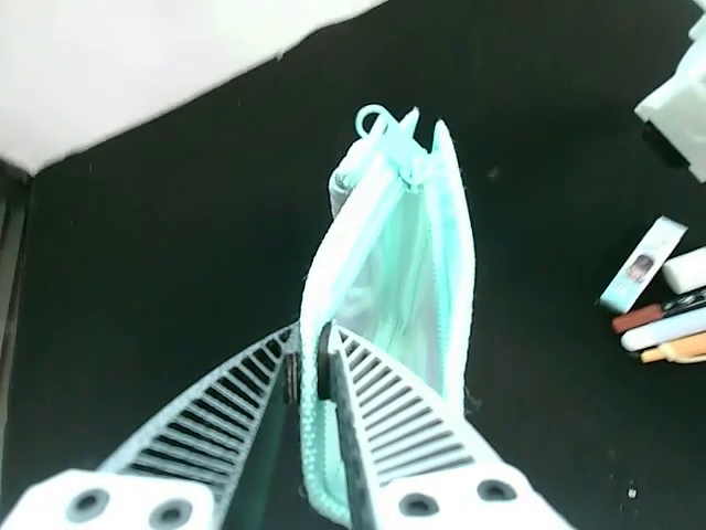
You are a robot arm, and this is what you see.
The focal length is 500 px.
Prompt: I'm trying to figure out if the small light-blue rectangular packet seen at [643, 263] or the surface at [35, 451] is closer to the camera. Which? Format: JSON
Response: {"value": "small light-blue rectangular packet seen at [643, 263]"}

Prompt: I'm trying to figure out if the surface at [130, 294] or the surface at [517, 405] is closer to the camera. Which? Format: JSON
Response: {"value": "surface at [517, 405]"}

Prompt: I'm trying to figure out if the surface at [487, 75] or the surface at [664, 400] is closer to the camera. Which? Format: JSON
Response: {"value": "surface at [664, 400]"}

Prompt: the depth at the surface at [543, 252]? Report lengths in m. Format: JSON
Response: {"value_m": 0.334}

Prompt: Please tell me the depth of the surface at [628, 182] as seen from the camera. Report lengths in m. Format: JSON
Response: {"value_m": 0.322}

